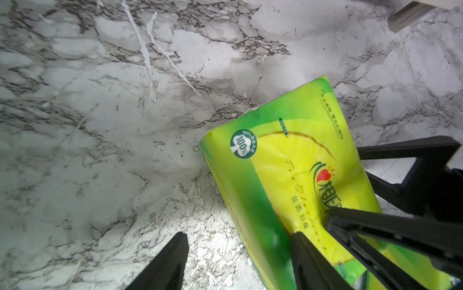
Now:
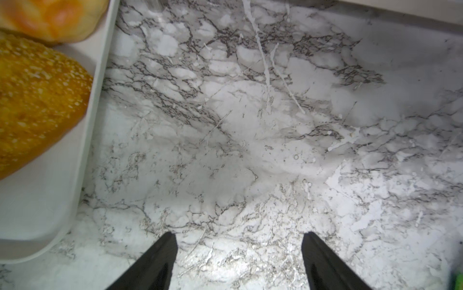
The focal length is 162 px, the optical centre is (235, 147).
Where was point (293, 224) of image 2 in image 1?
[201, 226]
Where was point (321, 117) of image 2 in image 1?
[223, 99]
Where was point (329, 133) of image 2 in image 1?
[234, 115]
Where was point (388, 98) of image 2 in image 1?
[294, 69]
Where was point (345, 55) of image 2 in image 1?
[244, 24]
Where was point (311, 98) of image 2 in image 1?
[208, 78]
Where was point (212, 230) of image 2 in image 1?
[90, 260]
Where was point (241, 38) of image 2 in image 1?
[100, 6]
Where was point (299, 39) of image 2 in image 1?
[184, 8]
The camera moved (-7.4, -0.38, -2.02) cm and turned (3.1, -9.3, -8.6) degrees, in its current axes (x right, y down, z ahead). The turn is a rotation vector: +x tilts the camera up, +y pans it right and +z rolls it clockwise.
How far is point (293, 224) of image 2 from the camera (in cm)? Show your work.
Same point in image 1: (201, 226)
Lens distortion: small, but non-square pixels can throw off triangulation
Depth by eye ~ 16.1 cm
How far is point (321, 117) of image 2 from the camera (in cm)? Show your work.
Same point in image 1: (223, 99)
Lens distortion: small
Without the rotation = (223, 99) rotated by (-3.1, 9.3, 8.6) degrees = (256, 109)
Disparity in x = 256 - 321 = -65 px
Pixels from centre = 256 - 235 = 21 px
Depth = (focal length * move right - pixels from centre * move ahead) / disparity = (162 * (-7.4) - 21 * (-2.02)) / (-65) = (-1198.8 - (-42.42)) / (-65) = -1156.38 / (-65) = 17.8 cm
